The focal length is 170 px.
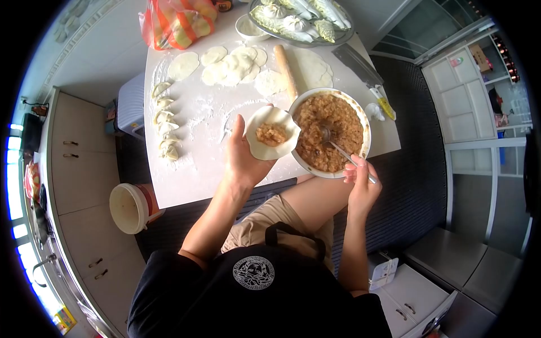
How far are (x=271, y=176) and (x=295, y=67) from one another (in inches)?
12.84

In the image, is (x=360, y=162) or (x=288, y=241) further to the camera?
(x=288, y=241)

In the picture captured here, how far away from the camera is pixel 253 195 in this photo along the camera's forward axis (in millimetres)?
1083

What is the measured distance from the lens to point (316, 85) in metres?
0.444

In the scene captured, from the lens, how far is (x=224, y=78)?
16.90 inches

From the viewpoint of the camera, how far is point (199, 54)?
1.380 ft

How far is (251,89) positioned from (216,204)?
0.320 m

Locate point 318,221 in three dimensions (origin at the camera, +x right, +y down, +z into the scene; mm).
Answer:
(127, 139, 462)

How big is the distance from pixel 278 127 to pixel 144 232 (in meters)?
1.223

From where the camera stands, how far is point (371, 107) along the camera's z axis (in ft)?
1.419

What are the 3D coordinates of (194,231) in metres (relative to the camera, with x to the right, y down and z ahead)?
(-0.156, 0.119, 0.307)

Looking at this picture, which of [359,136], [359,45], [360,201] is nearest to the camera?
[360,201]

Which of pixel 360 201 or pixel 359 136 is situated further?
pixel 359 136

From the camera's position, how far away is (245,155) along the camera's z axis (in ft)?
0.945

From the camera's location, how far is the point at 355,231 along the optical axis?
0.307m

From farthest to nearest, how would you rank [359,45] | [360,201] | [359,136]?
[359,45], [359,136], [360,201]

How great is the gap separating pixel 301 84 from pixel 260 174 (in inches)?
12.11

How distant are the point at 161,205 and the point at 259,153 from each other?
0.353 metres

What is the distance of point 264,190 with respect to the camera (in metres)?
1.094

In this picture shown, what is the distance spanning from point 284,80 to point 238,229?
43.6 centimetres

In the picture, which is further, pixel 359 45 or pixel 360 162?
pixel 359 45

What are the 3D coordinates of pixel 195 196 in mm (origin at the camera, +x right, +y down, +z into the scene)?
(-210, 65, 435)

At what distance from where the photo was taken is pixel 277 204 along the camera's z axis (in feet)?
1.601
